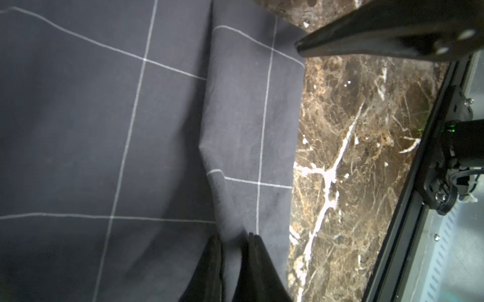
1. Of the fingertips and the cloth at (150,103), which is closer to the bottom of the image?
The fingertips.
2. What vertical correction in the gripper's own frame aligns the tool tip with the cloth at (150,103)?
Up 2.5 in.
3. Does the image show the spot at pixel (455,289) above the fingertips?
No.
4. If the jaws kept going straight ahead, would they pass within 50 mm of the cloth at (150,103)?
No.
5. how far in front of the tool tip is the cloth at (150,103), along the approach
1.8 in.
